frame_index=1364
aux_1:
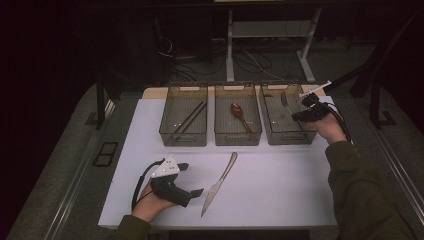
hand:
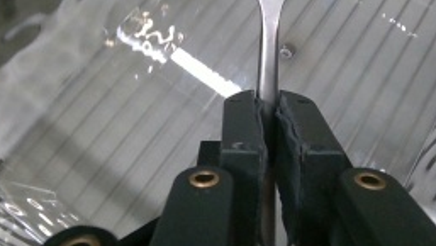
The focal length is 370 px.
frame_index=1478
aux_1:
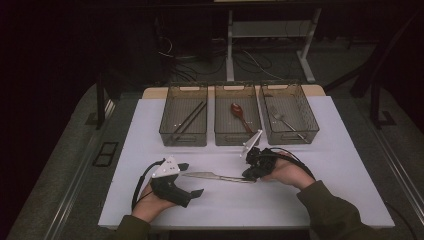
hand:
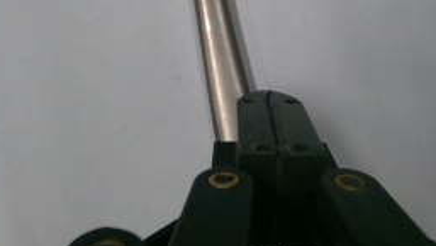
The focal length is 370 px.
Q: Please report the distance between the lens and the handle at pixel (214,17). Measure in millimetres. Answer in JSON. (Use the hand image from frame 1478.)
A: {"value_mm": 117}
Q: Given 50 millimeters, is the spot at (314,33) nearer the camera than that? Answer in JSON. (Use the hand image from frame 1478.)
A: {"value": false}
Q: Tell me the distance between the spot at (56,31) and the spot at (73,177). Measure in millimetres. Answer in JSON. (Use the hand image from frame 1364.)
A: {"value_mm": 72}
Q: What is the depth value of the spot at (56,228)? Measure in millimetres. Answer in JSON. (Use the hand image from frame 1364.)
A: {"value_mm": 156}
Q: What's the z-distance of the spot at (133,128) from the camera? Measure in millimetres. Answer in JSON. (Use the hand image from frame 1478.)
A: {"value_mm": 121}
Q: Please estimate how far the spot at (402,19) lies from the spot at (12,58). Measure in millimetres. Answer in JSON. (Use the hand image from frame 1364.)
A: {"value_mm": 192}
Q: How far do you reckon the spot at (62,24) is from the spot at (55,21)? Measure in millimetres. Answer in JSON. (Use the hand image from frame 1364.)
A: {"value_mm": 4}
